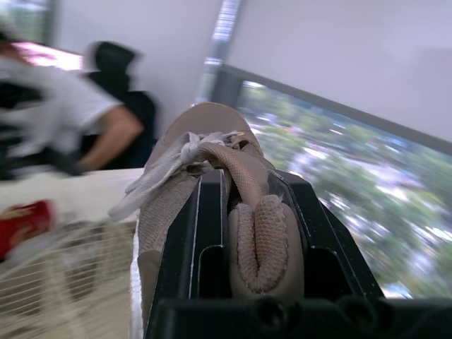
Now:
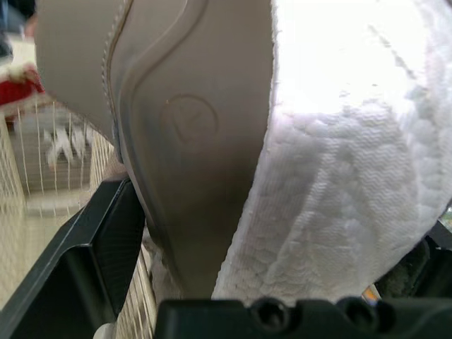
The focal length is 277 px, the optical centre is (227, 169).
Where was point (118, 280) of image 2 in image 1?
on the gripper
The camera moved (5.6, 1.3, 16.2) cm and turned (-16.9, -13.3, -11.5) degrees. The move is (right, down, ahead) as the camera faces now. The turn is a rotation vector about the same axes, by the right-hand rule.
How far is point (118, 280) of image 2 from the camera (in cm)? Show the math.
Same point in image 1: it moves with the camera, so can't triangulate
Estimated depth ≈ 6.9 cm
